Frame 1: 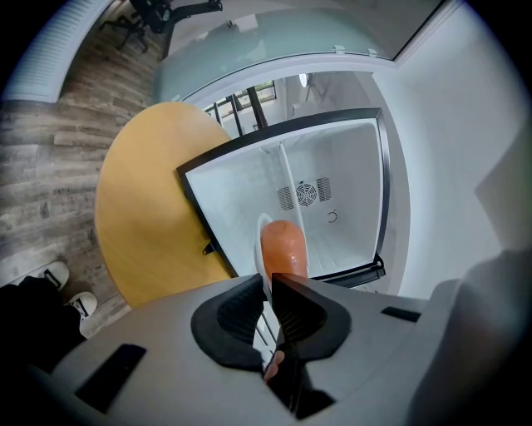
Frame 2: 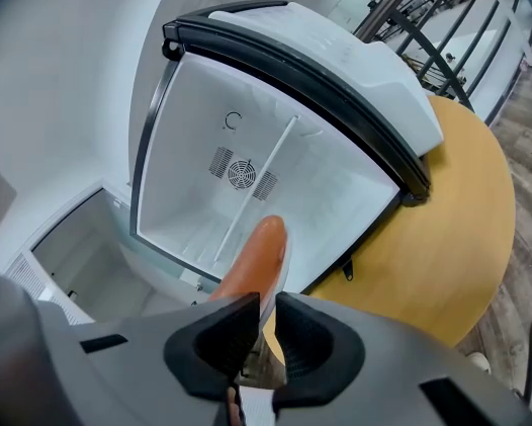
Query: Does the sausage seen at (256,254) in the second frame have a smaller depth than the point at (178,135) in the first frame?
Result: Yes.
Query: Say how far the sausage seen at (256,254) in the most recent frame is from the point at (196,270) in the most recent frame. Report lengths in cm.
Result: 27.5 centimetres.
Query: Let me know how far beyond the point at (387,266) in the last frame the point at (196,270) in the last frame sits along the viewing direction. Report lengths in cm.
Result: 11.4 centimetres.
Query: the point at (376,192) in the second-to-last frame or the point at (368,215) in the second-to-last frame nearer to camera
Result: The point at (376,192) in the second-to-last frame.
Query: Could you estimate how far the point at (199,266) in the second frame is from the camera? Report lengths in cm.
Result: 33.1 centimetres.
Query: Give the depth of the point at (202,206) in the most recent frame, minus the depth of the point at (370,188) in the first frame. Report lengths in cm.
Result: 23.5 centimetres.
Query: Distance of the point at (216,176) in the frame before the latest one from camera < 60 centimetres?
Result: Yes.
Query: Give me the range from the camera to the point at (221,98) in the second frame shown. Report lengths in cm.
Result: 31.0 centimetres.
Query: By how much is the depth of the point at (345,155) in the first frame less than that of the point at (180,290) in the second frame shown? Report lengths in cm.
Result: 181.4 centimetres.
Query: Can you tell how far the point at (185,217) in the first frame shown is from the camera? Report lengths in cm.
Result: 27.8 centimetres.
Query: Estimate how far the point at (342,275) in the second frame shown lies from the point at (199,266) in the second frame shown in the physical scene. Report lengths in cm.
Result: 33.3 centimetres.
